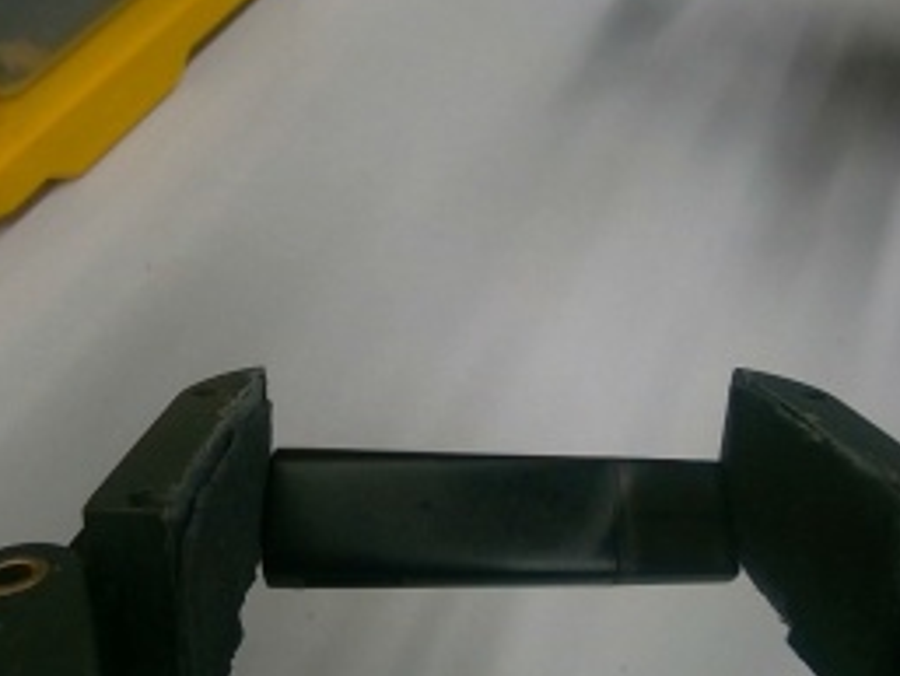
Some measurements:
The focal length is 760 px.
- The short black bar at (x=383, y=520) is how far from the camera in inches? Tell me briefly.
- The z-distance from the camera to the short black bar at (x=383, y=520) is 3.3 inches.
- How far should the jaws open to grab the short black bar at (x=383, y=520) in inches? Tell me briefly.
- Side to side, the width of the short black bar at (x=383, y=520) is about 0.5 inches.
- What's your best estimate of how long the short black bar at (x=383, y=520) is in inches? Tell me briefly.
- The object referred to as the short black bar at (x=383, y=520) is roughly 2.0 inches long.
